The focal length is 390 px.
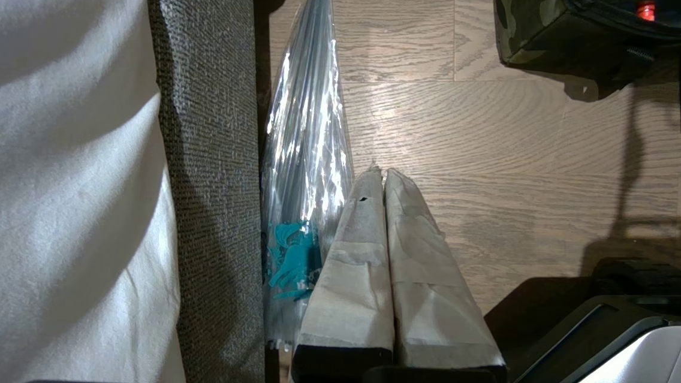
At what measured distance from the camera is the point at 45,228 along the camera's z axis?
0.519 feet

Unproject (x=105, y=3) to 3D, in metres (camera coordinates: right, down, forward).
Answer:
(-0.119, -0.096, 0.200)

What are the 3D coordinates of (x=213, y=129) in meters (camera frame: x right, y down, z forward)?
(-0.105, -0.051, 0.324)

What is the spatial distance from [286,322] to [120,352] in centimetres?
32.8

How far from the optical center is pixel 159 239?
0.773ft

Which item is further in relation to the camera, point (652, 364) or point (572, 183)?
point (572, 183)

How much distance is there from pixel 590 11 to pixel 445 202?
281 mm

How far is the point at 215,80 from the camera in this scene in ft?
1.09

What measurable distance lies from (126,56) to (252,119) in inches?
8.68

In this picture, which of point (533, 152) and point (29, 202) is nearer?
point (29, 202)

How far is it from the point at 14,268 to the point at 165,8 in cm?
19.0

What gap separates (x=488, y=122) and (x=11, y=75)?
52.7 centimetres

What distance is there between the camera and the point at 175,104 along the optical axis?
0.27 m

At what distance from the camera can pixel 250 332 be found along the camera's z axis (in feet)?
1.35

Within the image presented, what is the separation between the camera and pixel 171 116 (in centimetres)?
26.7

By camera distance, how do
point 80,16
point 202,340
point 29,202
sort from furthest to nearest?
1. point 202,340
2. point 80,16
3. point 29,202

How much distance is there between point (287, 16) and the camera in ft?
1.84

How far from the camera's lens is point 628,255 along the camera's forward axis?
54.8cm

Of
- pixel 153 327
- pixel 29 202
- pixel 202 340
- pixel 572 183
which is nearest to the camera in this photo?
pixel 29 202

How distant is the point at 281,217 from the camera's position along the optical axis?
50.7cm

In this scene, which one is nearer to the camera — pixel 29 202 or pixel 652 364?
pixel 29 202

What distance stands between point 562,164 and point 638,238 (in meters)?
0.15

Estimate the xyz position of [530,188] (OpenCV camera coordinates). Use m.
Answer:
(0.274, -0.004, 0.551)
